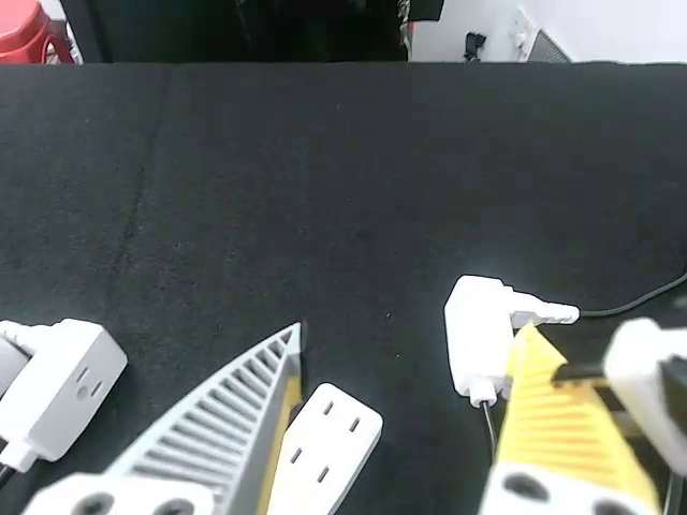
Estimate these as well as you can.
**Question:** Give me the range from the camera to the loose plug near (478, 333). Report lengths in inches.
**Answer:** 8.6

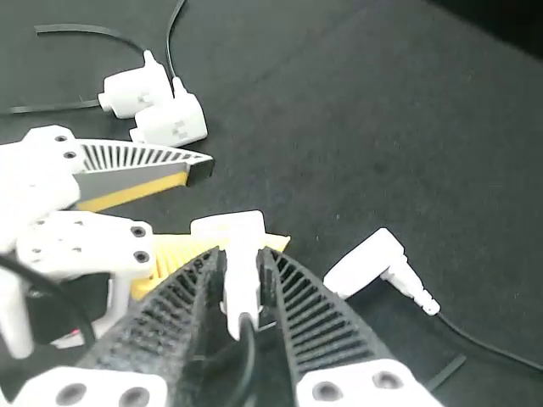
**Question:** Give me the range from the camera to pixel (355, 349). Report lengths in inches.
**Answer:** 3.3

